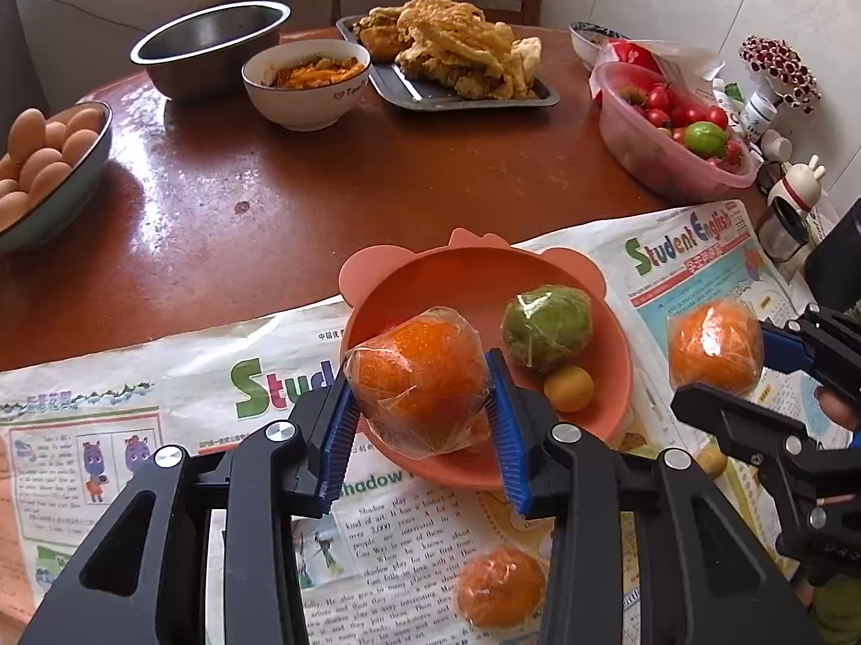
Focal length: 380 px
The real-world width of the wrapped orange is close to 3.5 cm.
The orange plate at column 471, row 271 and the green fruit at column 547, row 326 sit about 6.0 cm from each other.
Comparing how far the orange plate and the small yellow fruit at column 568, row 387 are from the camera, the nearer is the small yellow fruit.
